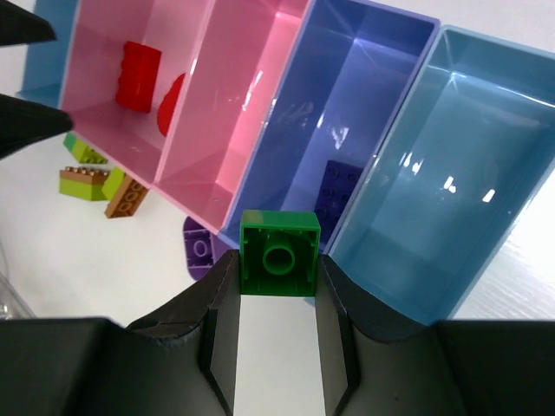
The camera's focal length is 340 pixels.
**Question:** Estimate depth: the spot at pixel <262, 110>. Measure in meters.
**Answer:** Estimated at 0.296 meters.

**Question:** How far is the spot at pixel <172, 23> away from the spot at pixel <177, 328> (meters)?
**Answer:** About 0.352 meters apart.

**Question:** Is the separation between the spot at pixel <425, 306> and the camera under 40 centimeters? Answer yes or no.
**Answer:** yes

